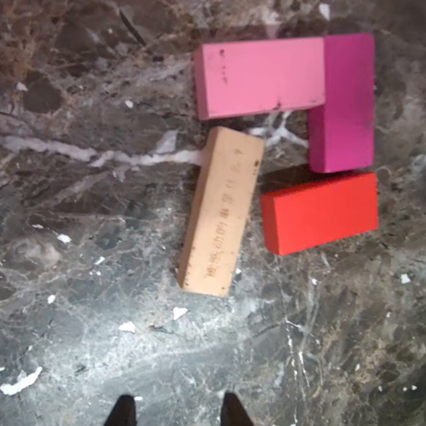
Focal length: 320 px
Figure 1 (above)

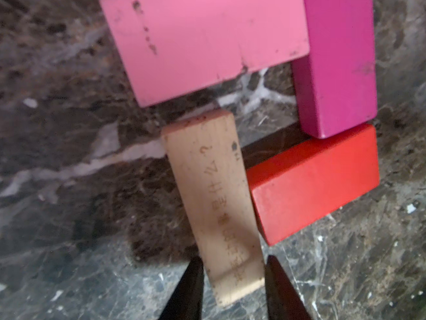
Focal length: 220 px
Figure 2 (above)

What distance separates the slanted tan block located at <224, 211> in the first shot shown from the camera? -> Approx. 15.6 centimetres.
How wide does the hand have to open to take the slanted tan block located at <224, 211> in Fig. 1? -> Approx. 2.8 centimetres.
